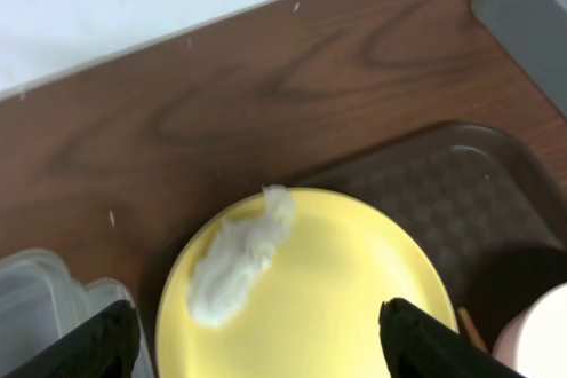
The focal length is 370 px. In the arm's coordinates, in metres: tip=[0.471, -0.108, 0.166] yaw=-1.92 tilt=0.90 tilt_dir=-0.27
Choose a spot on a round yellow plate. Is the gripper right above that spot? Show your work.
Round yellow plate: at (297, 346)
Where the gripper would land: (278, 344)
Error right in the image ≈ 0.013 m
Error up in the image ≈ -0.002 m
Image right, in the arm's axes = (cos(yaw), sin(yaw)) = (cos(-1.92), sin(-1.92)) = (-0.342, -0.940)
Image up, in the arm's axes = (-sin(yaw), cos(yaw)) = (0.940, -0.342)
Move = error right * image right + error up * image up = 0.013 * (-0.342, -0.940) + (-0.002) * (0.940, -0.342) = (-0.006, -0.012) m
Target = tip + move = (0.471, -0.108) + (-0.006, -0.012) = (0.465, -0.120) m
Length of the move = sqrt((-0.006)^2 + (-0.012)^2) = 0.013 m
Lined up (within 0.02 m)? 0.013 < 0.02, so yes
